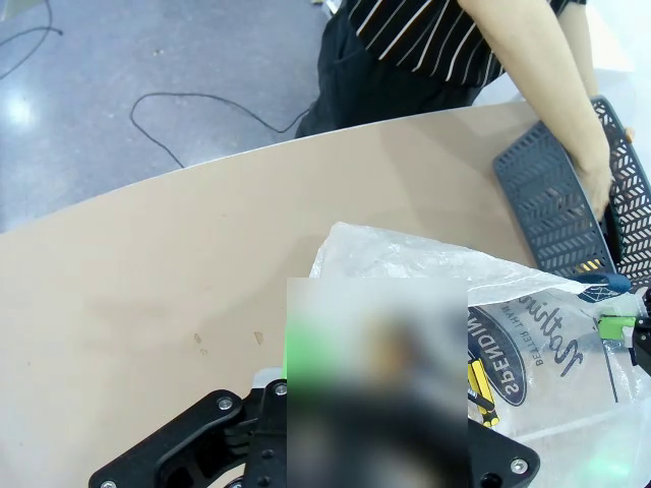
Looking at this photo, would you say point (119, 404) is nearer to the camera than point (162, 158)?
1. Yes 2. No
1

Looking at this photo, would you say point (32, 240) is nearer to the camera than point (367, 450)?
1. No 2. Yes
1

Looking at this photo, would you say point (382, 401) is nearer to the camera than point (73, 369)?
1. No 2. Yes
2

How far back from the lens is point (439, 364)?
1. 85 millimeters 2. 149 millimeters 3. 49 millimeters 4. 260 millimeters
1

Between point (32, 240) and point (439, 364), what's the distance?
1. 193 millimeters 2. 403 millimeters 3. 842 millimeters
2

What's the 3D distance point (119, 404) to point (162, 158)?
1. 1185 millimeters 2. 4636 millimeters 3. 2344 millimeters 4. 599 millimeters
1

